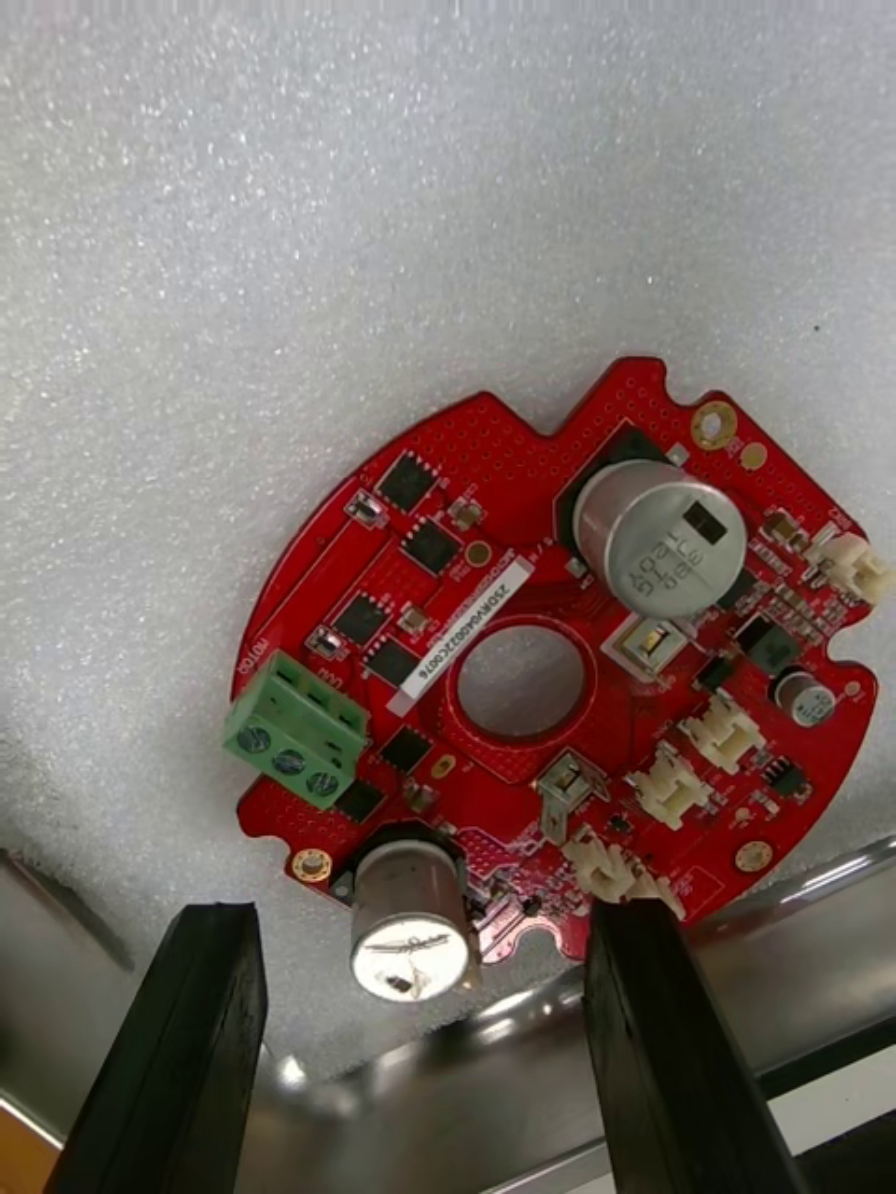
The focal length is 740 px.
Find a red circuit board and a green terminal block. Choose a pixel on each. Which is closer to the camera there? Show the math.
Red circuit board: at (490, 797), depth ≈ 10.8 cm
Green terminal block: at (288, 722), depth ≈ 8.8 cm
Comparison: 8.8 < 10.8
Closer: green terminal block
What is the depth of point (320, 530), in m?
0.094
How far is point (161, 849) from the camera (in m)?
0.111
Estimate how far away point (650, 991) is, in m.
0.083
